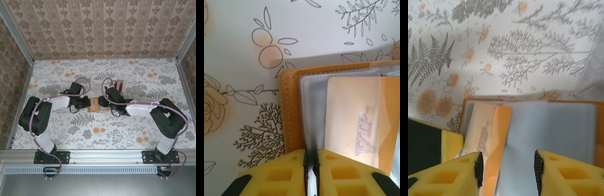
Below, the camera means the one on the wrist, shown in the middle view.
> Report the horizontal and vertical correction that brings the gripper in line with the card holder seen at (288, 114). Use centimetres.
Left: 1.2 centimeters, up: 2.7 centimeters.
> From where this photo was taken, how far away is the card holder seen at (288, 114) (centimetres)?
8.5 centimeters.
